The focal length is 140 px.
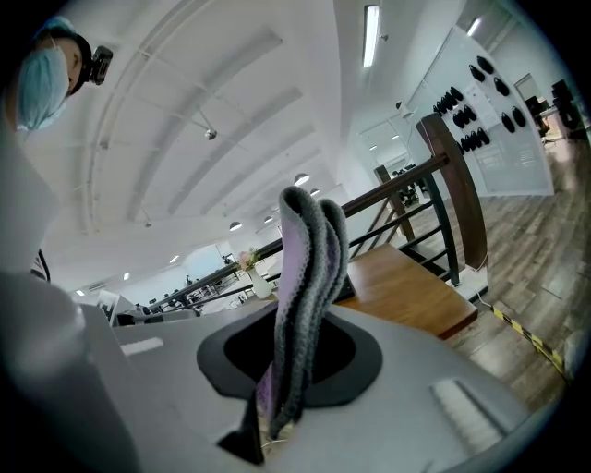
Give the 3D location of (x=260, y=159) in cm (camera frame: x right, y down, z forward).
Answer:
(-118.5, -275.7, 465.9)

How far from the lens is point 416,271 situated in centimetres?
43.9

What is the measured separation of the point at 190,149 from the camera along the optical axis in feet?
9.461

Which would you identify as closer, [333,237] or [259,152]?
[333,237]

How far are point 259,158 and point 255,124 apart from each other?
138.7cm

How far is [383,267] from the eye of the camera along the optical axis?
601mm

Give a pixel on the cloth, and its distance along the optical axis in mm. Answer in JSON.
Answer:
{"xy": [305, 277], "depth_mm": 79}

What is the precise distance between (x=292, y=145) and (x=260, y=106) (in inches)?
78.15

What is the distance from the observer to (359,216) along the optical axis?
7.839ft

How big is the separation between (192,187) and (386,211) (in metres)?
5.912

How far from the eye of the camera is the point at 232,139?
338.3 centimetres

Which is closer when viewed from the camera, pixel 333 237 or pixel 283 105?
pixel 333 237

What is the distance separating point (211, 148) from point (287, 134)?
95.26 inches

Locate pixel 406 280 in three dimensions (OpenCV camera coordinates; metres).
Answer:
(0.428, 0.171, 0.431)

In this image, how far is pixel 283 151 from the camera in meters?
4.708

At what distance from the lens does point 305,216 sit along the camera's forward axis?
0.084 metres

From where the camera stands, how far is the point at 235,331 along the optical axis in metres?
0.063

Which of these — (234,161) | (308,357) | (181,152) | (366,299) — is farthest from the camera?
(234,161)
